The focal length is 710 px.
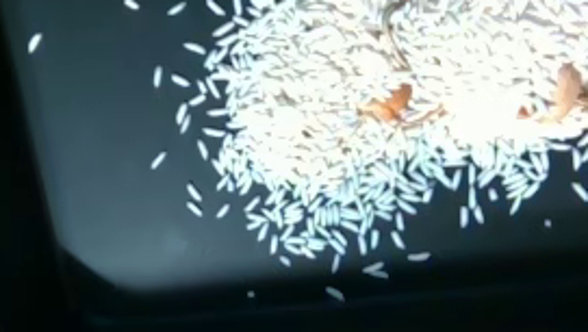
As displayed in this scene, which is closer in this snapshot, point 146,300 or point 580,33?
point 580,33

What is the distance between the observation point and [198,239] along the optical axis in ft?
0.76

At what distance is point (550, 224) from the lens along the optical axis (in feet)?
0.75

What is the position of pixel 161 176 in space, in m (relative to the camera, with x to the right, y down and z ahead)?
(-0.043, 0.003, 0.227)

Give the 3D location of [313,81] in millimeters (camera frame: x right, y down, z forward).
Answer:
(5, -25, 216)

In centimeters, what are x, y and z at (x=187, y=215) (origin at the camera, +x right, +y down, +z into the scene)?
(-3.5, 1.6, 23.0)

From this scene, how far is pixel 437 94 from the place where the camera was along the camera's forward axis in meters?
0.21

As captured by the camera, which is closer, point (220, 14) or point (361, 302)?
point (220, 14)

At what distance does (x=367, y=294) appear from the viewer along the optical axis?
0.23 metres

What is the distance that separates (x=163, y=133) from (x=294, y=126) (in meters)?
0.04

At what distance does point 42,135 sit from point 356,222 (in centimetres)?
10.6

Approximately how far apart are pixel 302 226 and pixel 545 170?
0.07 metres

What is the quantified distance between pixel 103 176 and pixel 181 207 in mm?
28

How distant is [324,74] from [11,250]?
111 millimetres

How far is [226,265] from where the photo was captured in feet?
0.77

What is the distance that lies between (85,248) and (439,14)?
13.3cm

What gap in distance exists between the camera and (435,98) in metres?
0.21

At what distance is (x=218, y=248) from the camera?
0.23 m

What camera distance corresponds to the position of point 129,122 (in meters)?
0.22

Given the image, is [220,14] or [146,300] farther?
[146,300]

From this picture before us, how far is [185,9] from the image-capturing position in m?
0.21
